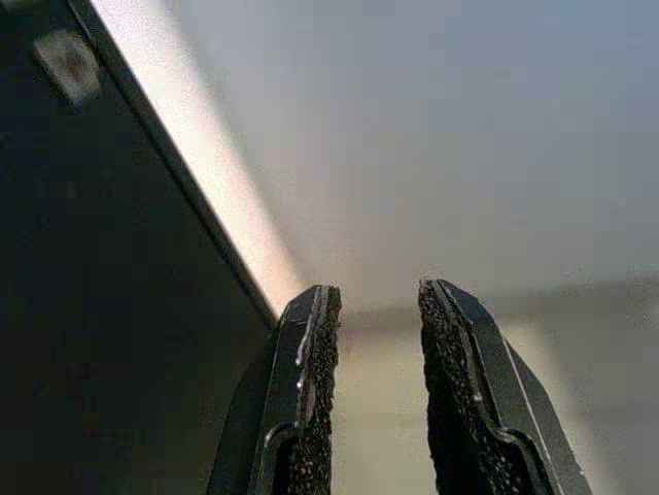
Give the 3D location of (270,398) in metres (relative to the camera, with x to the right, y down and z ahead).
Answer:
(-0.010, 0.025, 0.069)

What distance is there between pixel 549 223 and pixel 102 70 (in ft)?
2.563

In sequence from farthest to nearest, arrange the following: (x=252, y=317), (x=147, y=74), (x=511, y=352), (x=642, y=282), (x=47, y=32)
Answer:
(x=642, y=282) > (x=252, y=317) > (x=147, y=74) > (x=47, y=32) > (x=511, y=352)

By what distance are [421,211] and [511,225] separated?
0.178m

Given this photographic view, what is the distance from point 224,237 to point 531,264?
0.628 metres

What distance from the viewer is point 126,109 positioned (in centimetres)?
53.3

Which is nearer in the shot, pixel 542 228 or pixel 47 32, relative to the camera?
pixel 47 32

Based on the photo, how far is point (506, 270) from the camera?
894mm

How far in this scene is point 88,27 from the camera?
20.10 inches

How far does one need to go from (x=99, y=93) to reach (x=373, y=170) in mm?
457

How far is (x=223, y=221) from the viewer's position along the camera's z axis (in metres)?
0.685

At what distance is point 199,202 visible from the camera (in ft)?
2.084

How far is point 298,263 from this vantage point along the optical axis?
0.880 m

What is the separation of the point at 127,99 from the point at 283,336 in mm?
565

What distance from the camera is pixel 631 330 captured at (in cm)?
86.7

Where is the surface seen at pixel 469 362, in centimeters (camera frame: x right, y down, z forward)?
(2.5, 2.1, 7.5)

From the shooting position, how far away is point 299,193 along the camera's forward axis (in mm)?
836

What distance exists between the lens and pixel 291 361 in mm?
76

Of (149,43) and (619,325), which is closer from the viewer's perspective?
(149,43)

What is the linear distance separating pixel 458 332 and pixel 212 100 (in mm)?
700

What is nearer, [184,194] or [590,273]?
[184,194]

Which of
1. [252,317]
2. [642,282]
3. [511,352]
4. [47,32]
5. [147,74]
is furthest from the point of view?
[642,282]

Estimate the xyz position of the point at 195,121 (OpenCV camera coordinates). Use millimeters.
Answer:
(-213, -194, 650)
